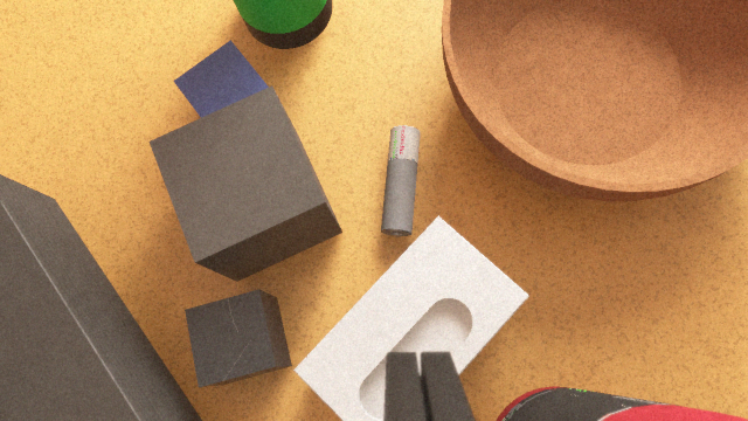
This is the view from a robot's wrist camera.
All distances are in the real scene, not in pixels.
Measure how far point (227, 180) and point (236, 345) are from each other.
0.07 m

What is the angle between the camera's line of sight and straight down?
15°

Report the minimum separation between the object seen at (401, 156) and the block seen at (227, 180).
0.02 m

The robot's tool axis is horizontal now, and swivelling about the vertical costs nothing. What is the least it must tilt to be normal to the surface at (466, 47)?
36°

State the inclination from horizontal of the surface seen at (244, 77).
0°

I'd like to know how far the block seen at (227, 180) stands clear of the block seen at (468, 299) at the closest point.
0.03 m

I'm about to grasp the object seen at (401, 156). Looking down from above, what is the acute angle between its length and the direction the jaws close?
84°

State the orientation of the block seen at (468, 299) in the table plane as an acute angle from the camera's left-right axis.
46°

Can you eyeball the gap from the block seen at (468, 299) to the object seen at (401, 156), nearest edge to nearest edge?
0.01 m

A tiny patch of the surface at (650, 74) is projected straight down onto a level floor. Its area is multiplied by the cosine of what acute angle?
0°

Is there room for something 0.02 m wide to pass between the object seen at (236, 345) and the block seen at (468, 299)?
No

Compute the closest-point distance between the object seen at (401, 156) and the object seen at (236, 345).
0.06 m

